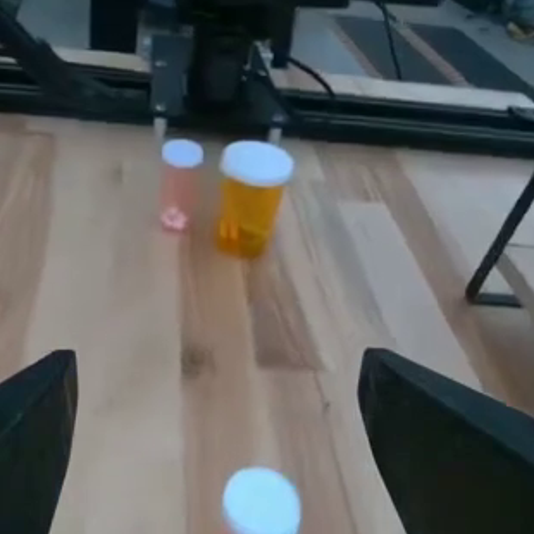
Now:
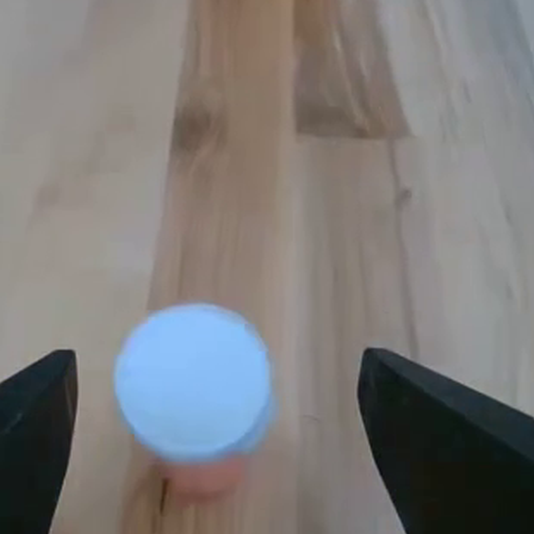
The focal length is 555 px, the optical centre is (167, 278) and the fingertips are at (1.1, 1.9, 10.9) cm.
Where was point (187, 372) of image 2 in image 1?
[260, 503]
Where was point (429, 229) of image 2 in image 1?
[345, 429]
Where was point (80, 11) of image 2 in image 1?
[106, 276]
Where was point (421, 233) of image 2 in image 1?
[340, 430]
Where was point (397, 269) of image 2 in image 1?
[331, 455]
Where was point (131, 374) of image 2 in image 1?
[235, 505]
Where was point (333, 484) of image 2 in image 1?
out of view
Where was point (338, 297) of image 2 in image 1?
[300, 474]
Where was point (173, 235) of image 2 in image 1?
[191, 433]
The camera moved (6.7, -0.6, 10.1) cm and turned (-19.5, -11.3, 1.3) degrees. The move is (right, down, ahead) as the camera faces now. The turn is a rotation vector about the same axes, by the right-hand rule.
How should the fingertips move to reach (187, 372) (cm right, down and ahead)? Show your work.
Match in image 1: (260, 503)
Lens distortion: small
Corrected for the turn = (260, 503) rotated by (19.5, 11.3, -1.3) degrees = (370, 305)
Shift in x = 370 - 187 = 183 px
Pixels from centre = 370 - 167 = 203 px
Depth = (focal length * move right - pixels from centre * move ahead) / shift = (555 * 6.7 - 203 * 10.1) / 183 = (3718.5 - 2050.3) / 183 = 1668.2 / 183 = 9.1 cm
Right of the camera = (x - centre x) * depth / focal length = (187 - 167) * 9.1 / 555 = 0.3 cm
Down from the camera = (y - centre y) * depth / focal length = (372 - 278) * 9.1 / 555 = 1.5 cm
From the fingertips = (right, down, depth) - fingertips = (0.3, 1.5, 9.1) - (1.1, 1.9, 10.9) = (-0.8, -0.4, -1.8) cm
If I closed now, would that point be between the fingertips? yes
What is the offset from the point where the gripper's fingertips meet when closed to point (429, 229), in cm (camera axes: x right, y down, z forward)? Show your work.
Match in image 1: (345, 429)
Lens distortion: small
Corrected for the turn = (345, 429) rotated by (19.5, 11.3, -1.3) degrees = (469, 235)
Shift in x = 469 - 429 = 40 px
Pixels from centre = 469 - 167 = 302 px
Depth = (focal length * move right - pixels from centre * move ahead) / shift = (555 * 6.7 - 302 * 10.1) / 40 = (3718.5 - 3050.2) / 40 = 668.3 / 40 = 16.7 cm
Right of the camera = (x - centre x) * depth / focal length = (429 - 167) * 16.7 / 555 = 7.9 cm
Down from the camera = (y - centre y) * depth / focal length = (229 - 278) * 16.7 / 555 = -1.5 cm
From the fingertips = (right, down, depth) - fingertips = (7.9, -1.5, 16.7) - (1.1, 1.9, 10.9) = (6.8, -3.4, 5.8) cm
If I closed now, would that point be between the fingertips? no
